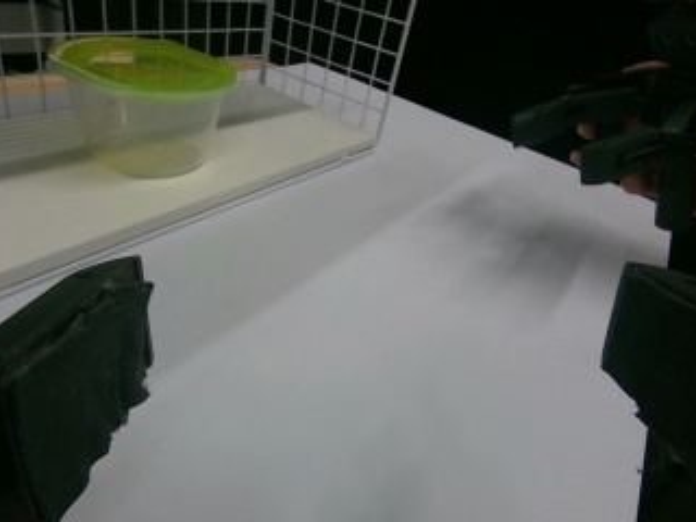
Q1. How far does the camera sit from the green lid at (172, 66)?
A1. approximately 0.319 meters

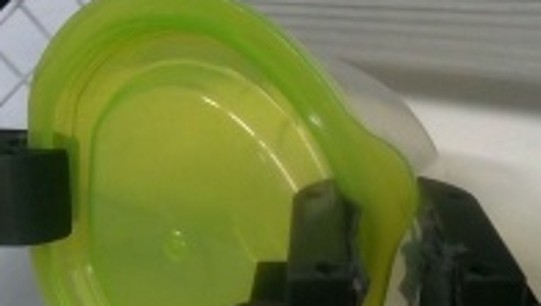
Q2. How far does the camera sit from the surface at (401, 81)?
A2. approximately 0.241 meters

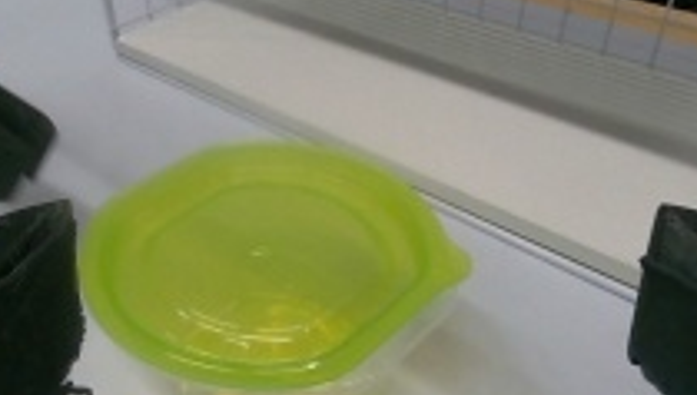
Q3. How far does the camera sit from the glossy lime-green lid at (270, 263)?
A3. approximately 0.212 meters

